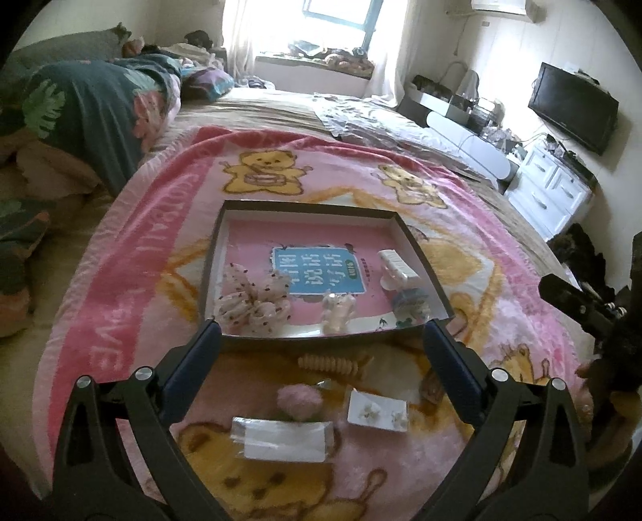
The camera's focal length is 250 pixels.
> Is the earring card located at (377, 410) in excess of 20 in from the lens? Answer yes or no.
no
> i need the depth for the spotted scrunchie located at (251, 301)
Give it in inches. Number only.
10.2
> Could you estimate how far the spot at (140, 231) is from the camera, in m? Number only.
0.320
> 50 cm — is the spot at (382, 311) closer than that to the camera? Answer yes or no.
yes
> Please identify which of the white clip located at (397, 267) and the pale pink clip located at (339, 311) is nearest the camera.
pale pink clip
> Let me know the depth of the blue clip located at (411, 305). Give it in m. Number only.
0.306
